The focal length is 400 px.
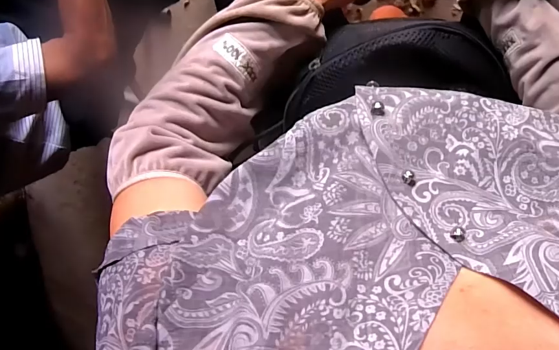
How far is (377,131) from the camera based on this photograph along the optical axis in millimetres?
249

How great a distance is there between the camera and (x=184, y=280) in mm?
210

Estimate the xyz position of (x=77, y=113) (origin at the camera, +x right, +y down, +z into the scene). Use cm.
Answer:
(-37.6, -8.8, 65.6)

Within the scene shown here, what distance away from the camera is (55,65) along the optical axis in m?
0.445

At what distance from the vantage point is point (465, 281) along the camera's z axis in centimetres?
19.0

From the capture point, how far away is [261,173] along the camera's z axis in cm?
25.4

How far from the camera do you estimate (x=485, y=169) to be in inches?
9.28

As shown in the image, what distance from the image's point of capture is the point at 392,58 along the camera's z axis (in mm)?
338

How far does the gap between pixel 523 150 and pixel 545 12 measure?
17.4cm

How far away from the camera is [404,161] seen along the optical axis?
0.812 feet

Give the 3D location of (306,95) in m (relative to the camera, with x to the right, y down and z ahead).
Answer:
(0.025, -0.073, 0.367)

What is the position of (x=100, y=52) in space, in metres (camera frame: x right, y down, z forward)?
(-0.254, -0.147, 0.490)

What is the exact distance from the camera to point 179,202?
0.313m
